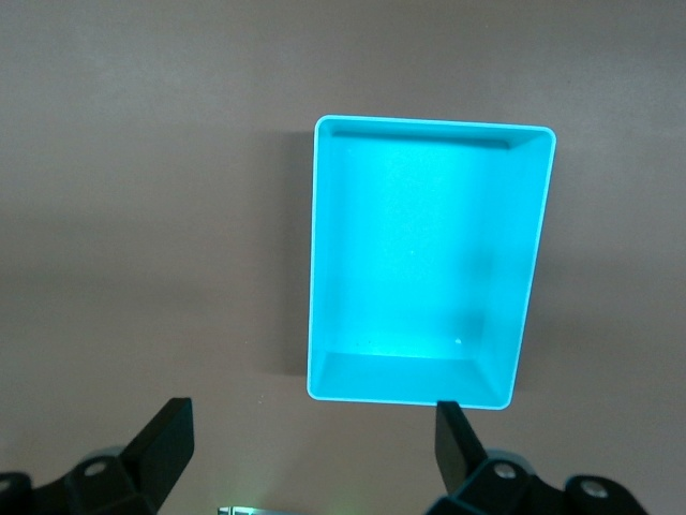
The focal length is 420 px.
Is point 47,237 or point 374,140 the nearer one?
point 374,140

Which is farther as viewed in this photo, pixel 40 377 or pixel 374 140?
pixel 40 377

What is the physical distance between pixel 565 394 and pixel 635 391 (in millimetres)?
99

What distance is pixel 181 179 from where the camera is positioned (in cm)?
52.9

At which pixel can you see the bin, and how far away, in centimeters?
(313, 268), 44.1 centimeters

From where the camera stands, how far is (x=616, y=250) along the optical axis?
539 mm

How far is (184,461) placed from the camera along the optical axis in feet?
0.461

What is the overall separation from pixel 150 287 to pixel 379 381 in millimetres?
335

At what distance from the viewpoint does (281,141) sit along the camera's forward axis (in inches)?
20.28

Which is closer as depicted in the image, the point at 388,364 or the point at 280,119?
the point at 280,119

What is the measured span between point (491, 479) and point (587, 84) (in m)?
0.533

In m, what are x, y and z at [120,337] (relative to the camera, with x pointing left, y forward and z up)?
(0.321, 0.587, -0.112)

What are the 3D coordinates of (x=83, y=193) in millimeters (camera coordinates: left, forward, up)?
(342, 536, 85)

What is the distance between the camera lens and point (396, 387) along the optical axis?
20.14 inches

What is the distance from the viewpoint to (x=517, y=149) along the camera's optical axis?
1.592 feet

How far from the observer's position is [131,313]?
578mm

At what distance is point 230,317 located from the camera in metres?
0.576

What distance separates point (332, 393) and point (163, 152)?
0.365m
